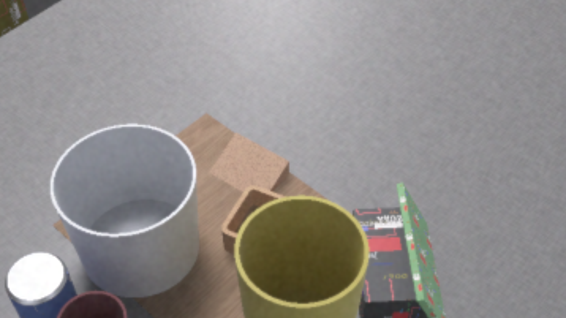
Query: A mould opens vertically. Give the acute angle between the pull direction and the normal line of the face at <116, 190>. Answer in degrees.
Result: 87
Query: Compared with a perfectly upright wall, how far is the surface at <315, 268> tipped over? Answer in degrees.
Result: 3
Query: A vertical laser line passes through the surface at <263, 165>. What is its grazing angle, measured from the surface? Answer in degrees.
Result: 66
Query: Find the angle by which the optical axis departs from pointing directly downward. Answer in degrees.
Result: 41
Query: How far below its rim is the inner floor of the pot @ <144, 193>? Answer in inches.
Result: 5.3
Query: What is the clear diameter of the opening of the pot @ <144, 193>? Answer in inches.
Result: 6.3
